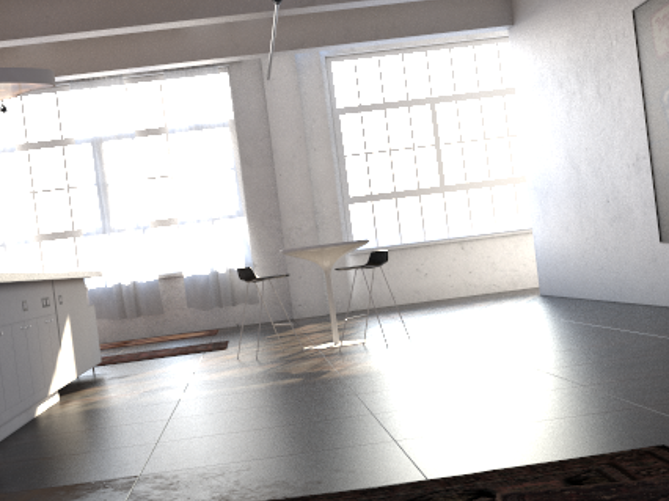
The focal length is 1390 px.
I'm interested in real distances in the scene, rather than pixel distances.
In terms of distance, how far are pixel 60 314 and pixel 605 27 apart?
609cm

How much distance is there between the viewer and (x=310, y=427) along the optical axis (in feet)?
22.4

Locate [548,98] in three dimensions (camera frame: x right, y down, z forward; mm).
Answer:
(2505, -1779, 16259)

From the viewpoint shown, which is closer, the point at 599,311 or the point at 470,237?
the point at 599,311

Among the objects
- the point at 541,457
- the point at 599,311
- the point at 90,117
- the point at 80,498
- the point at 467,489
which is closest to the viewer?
the point at 467,489

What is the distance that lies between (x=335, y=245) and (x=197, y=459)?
6.52 m

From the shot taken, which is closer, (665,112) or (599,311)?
(665,112)

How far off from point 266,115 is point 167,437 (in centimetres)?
1338

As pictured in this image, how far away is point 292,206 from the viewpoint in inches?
793

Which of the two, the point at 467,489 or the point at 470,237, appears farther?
the point at 470,237

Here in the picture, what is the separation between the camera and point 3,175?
2003cm

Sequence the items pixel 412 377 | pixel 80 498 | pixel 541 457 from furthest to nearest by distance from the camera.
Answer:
pixel 412 377, pixel 80 498, pixel 541 457

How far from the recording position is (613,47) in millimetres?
13324

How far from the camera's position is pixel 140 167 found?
2015 centimetres

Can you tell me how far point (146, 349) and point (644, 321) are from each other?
7.33 meters

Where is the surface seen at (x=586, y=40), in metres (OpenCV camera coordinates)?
(2.58, -2.16, 14.26)

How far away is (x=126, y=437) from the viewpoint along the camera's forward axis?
744 cm

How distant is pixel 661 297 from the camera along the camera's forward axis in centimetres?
1270

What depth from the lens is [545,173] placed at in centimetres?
1691

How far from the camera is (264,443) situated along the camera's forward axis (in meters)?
6.45

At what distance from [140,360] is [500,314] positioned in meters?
3.79

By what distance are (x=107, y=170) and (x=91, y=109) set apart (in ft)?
2.98

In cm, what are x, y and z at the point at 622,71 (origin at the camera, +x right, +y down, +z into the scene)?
(271, -169, 1310)
